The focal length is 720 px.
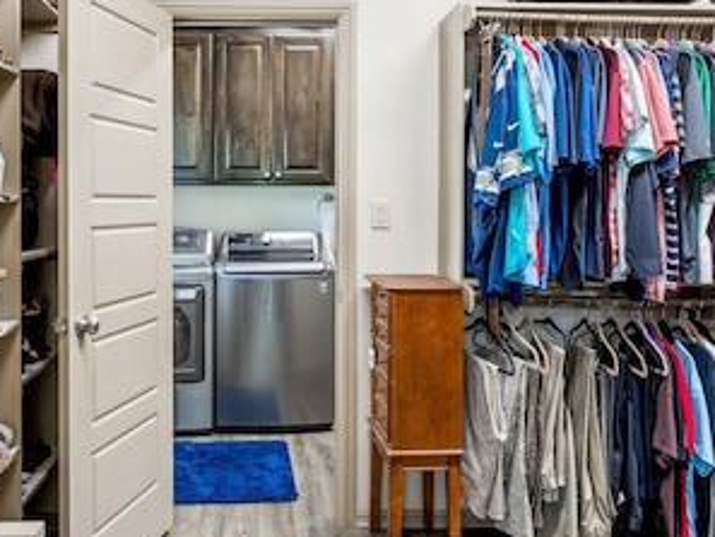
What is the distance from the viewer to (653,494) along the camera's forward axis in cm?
259

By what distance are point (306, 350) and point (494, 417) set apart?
161 cm

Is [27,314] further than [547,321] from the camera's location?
No

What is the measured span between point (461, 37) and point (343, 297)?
1040 millimetres

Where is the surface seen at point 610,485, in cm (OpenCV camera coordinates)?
(81, 70, 255)

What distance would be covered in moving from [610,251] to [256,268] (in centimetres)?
197

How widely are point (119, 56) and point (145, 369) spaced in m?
1.07

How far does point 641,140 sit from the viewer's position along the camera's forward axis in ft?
7.56

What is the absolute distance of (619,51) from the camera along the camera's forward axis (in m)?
2.37

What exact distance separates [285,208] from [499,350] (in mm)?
2066

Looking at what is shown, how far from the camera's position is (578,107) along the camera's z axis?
7.65ft

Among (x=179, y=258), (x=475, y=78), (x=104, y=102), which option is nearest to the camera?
(x=104, y=102)

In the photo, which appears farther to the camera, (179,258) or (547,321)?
(179,258)

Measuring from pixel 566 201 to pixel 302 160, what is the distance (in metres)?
1.89

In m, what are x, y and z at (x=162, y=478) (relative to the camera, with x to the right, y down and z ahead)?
(-0.72, 0.76, 2.63)

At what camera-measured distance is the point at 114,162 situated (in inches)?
85.6

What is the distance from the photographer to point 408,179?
108 inches

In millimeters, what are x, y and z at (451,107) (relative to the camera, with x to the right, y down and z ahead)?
(318, -568, 2505)

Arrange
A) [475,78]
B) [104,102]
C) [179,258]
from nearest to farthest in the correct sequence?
[104,102] → [475,78] → [179,258]

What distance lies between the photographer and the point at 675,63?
2.41 m

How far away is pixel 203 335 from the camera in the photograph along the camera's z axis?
381 centimetres

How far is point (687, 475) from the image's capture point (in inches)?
98.8

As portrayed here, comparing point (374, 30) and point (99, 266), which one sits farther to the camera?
point (374, 30)
